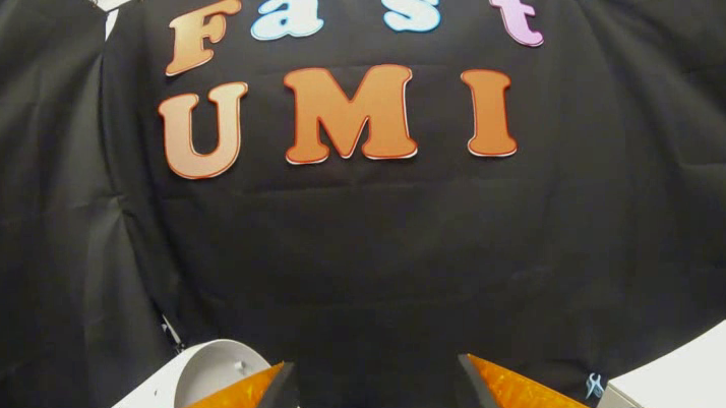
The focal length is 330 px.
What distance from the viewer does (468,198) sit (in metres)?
1.02

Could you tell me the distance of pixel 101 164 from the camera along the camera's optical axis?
88.7cm

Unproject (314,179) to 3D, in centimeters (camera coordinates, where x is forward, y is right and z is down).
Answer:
(98.8, -14.4, -8.5)

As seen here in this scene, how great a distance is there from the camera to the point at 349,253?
1.00 metres

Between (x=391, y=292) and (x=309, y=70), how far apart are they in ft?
2.81

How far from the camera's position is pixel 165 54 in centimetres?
97.9

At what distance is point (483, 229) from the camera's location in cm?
102.0

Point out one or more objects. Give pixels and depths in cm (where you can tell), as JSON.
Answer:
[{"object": "black cloth wall", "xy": [365, 260], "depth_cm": 100.4}, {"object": "white lid", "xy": [207, 372]}]

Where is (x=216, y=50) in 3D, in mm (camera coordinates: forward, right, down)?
(984, -520, -637)

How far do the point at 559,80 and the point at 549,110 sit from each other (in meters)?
0.18

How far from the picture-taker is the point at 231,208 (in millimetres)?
995

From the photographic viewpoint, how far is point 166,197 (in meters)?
1.01

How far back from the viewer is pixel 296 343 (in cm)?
104.0

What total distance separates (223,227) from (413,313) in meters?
0.70

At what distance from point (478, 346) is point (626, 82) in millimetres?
1369
